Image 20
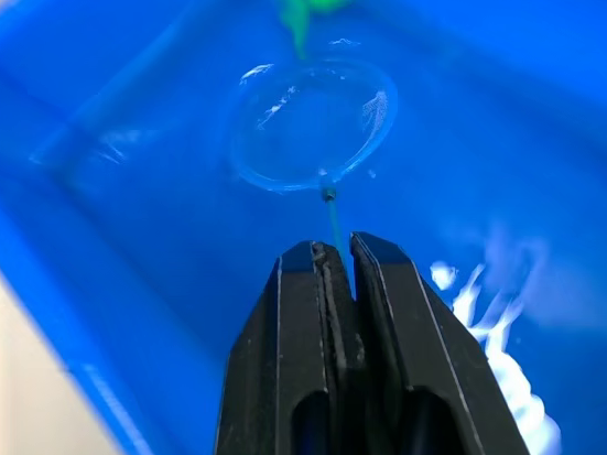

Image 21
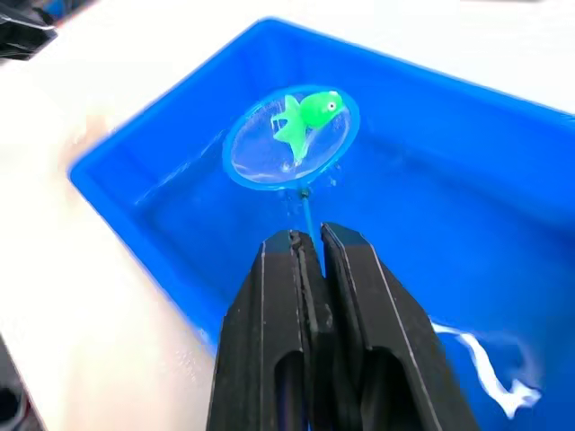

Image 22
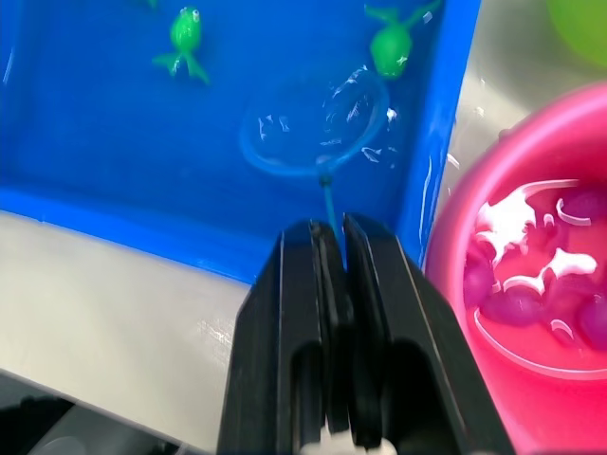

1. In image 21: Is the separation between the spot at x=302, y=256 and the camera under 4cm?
Nope.
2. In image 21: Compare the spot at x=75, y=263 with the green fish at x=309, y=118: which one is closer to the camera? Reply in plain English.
The green fish at x=309, y=118.
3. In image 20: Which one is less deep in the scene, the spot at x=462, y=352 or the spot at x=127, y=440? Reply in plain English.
It looks like the spot at x=462, y=352 is nearer.
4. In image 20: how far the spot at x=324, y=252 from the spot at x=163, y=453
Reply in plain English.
Around 5.6cm, point to point.
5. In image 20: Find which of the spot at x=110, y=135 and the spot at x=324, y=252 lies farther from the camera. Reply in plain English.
The spot at x=110, y=135 is the farther one.
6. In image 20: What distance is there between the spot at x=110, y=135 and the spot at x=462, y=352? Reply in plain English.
~20.1cm
